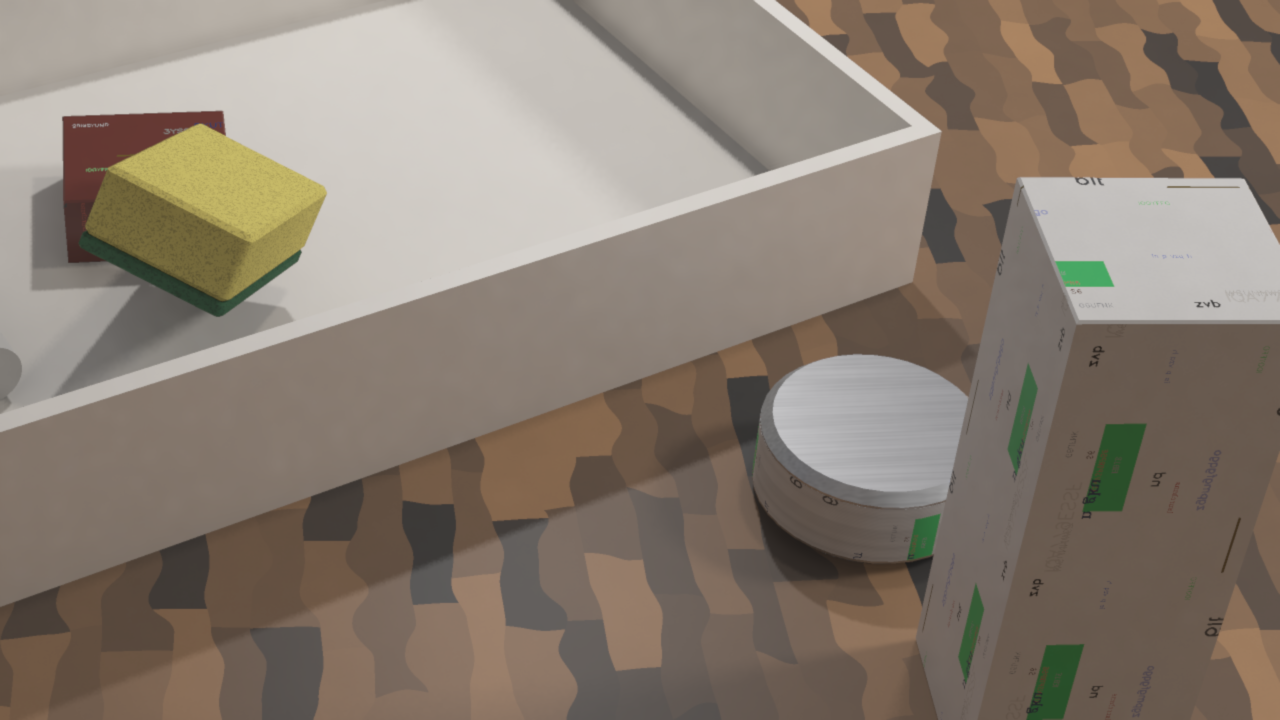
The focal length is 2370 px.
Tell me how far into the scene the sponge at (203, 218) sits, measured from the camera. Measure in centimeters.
84.0
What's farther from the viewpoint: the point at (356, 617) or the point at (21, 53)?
point at (21, 53)
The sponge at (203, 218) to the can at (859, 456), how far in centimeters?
24.8
